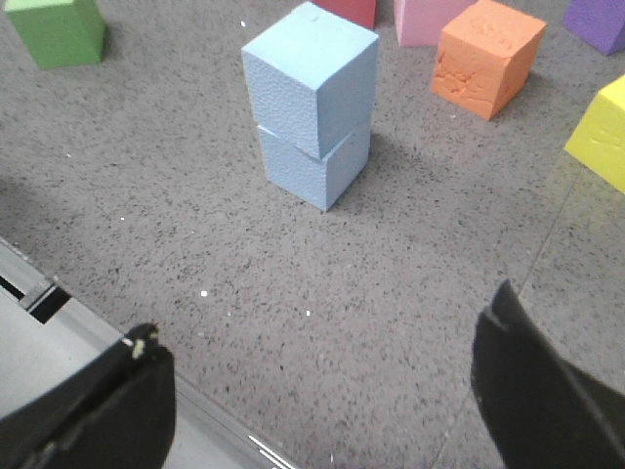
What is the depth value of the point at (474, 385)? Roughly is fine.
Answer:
11 centimeters.
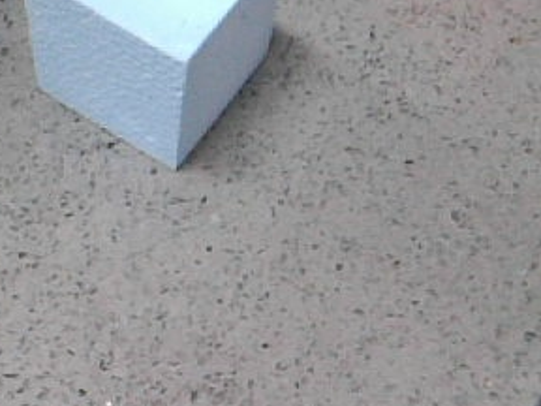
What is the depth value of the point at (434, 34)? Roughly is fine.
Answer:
36 centimeters.
